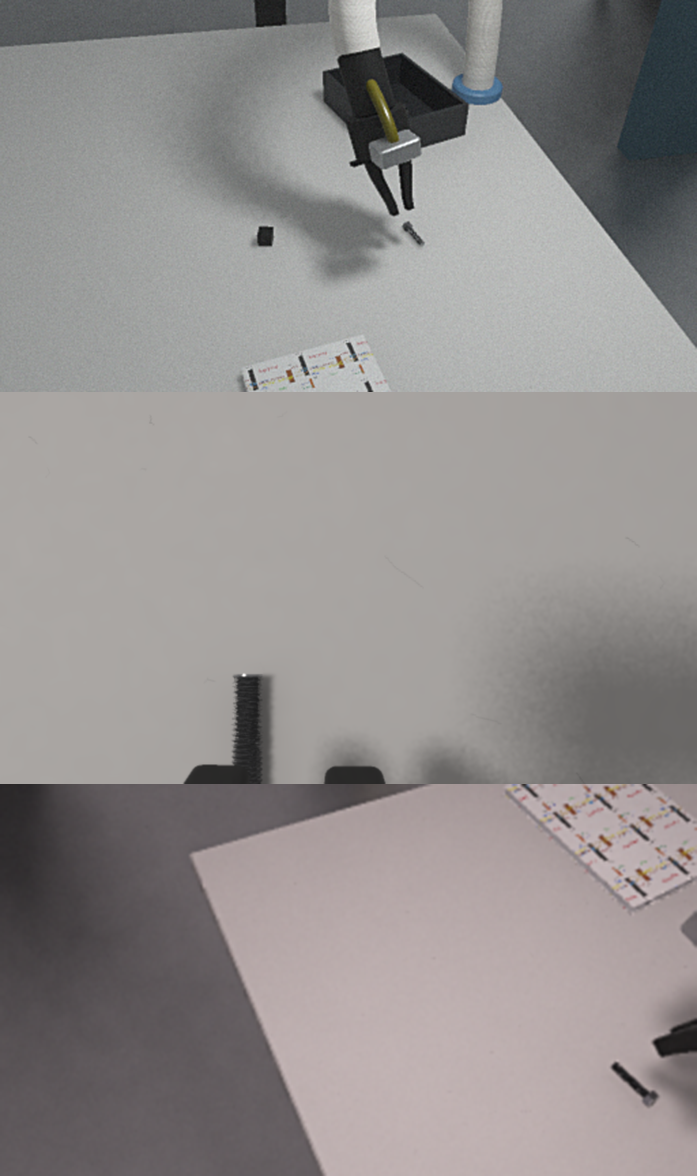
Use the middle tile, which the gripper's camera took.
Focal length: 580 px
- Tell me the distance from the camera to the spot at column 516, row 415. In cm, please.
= 15.7
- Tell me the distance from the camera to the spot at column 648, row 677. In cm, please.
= 14.0
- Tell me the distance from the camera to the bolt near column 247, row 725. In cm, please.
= 14.2
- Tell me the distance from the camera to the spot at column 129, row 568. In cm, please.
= 16.3
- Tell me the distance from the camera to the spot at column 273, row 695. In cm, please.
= 15.1
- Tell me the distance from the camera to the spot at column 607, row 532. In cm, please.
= 14.8
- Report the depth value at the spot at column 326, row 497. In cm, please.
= 15.9
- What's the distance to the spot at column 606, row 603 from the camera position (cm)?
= 14.4
